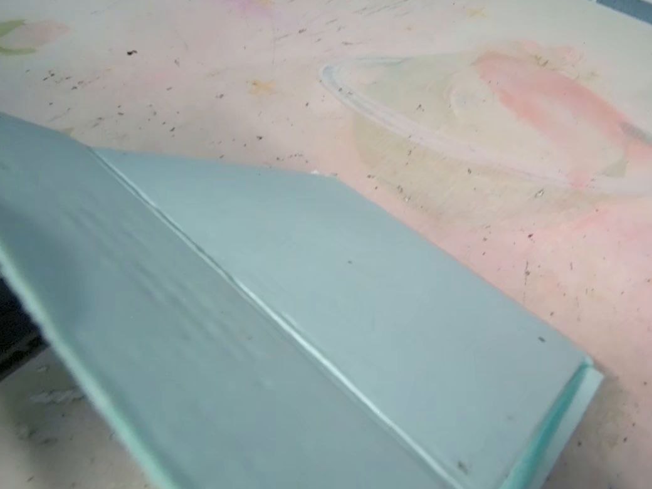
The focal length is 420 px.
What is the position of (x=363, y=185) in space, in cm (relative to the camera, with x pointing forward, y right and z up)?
(27.5, 2.6, 3.4)

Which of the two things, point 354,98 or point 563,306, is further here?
point 354,98

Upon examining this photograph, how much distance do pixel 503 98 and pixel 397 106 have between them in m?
0.084

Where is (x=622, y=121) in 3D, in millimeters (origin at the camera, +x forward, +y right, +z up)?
(287, 225, 91)

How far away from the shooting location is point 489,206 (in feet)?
0.818

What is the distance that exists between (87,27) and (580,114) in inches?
15.93

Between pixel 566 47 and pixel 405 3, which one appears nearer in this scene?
pixel 566 47

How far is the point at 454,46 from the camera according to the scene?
14.70 inches

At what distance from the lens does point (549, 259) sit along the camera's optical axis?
0.217 m

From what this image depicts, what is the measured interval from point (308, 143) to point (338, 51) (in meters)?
0.117

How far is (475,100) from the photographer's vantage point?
321mm

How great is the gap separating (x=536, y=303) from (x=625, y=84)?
0.785 ft

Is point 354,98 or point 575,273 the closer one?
point 575,273

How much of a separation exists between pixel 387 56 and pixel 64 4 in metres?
0.281

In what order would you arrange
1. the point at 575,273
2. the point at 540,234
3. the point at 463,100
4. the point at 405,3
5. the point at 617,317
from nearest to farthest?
the point at 617,317
the point at 575,273
the point at 540,234
the point at 463,100
the point at 405,3

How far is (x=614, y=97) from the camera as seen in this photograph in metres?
0.306

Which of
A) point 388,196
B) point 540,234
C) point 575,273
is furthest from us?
point 388,196

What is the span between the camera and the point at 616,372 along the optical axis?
171 millimetres

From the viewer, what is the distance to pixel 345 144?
301 mm

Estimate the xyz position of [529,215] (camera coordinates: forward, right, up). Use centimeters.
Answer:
(24.0, 12.4, 1.7)

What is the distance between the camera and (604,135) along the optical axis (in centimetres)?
27.9

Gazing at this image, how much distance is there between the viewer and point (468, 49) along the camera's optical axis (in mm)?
370

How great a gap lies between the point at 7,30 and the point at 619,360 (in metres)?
0.500
